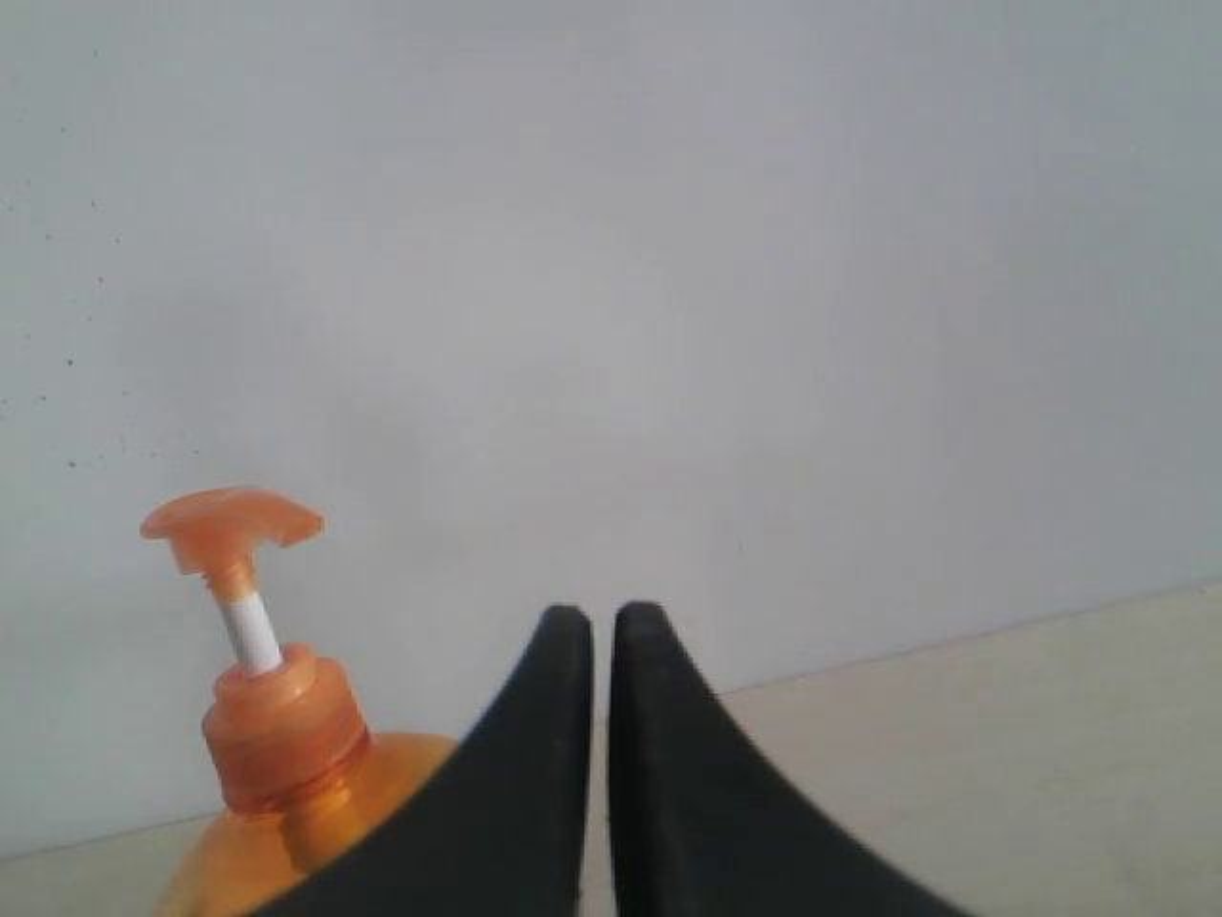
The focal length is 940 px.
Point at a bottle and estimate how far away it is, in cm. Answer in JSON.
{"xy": [312, 782], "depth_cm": 22.3}
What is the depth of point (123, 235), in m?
0.580
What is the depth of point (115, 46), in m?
0.549
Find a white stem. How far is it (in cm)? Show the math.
Pixel: (249, 621)
Endpoints: (238, 599), (265, 671)
Span in the image = sqrt((265 - 238)^2 + (671 - 599)^2) = 77 px
Actual span: about 1.8 cm
Depth = focal length * actual span / span in the image = 940 * 1.8 / 77 = 22.0 cm
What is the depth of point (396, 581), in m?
0.633
